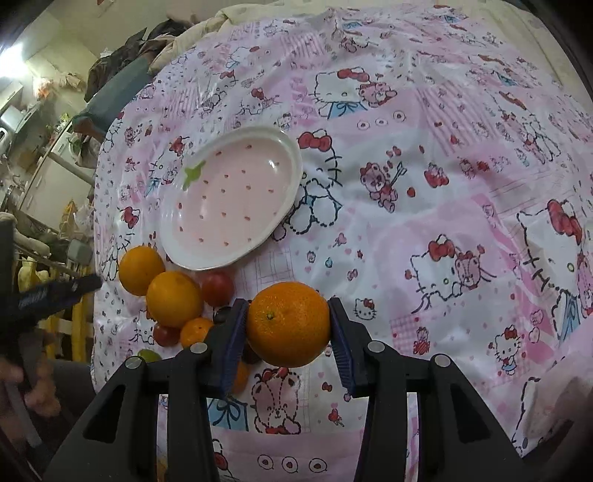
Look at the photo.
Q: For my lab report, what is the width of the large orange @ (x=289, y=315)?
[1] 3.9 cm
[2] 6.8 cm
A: 1
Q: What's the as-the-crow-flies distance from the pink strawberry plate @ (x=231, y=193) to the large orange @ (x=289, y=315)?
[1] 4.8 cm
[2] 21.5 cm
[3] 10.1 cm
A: 2
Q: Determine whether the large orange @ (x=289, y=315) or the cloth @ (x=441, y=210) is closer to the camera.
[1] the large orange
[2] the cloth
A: 1
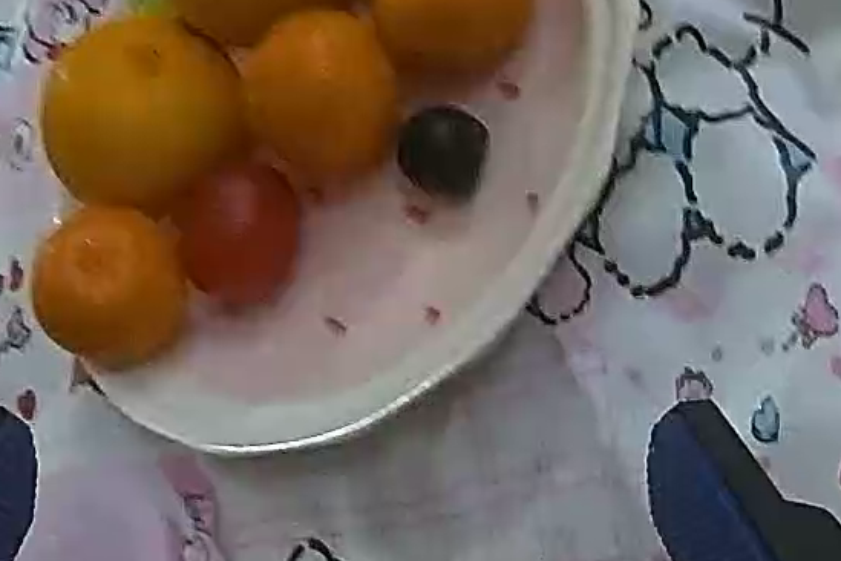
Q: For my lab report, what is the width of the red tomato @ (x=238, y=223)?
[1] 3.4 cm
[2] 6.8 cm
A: 1
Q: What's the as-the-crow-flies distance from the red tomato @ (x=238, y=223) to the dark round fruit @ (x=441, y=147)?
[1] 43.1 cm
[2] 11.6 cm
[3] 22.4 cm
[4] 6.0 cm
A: 4
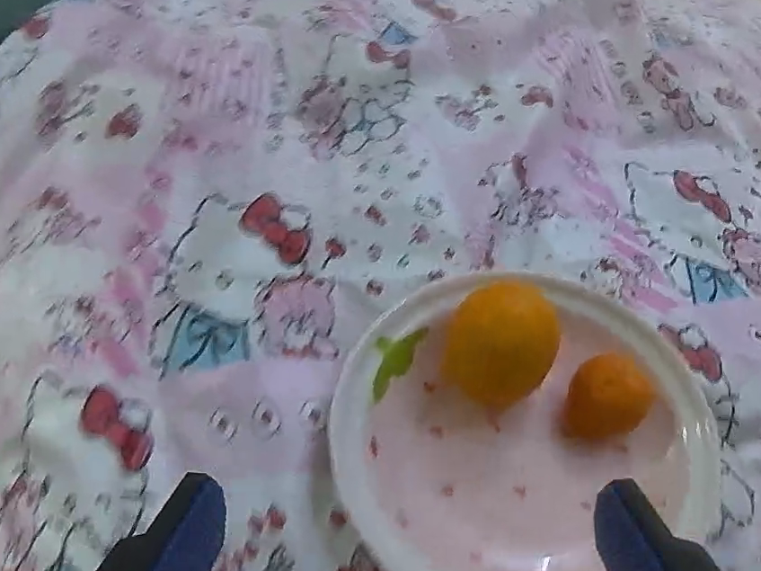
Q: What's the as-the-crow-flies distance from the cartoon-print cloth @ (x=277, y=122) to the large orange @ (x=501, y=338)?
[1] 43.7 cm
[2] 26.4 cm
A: 2
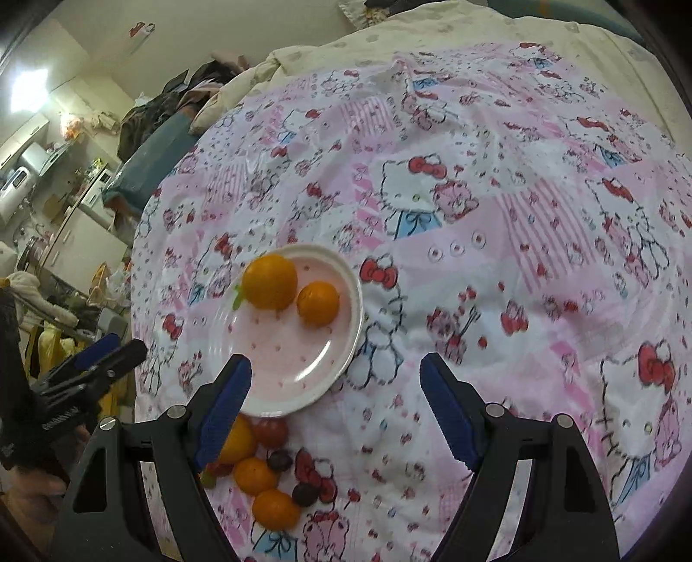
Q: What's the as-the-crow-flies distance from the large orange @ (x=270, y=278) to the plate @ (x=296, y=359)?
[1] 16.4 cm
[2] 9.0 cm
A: 2
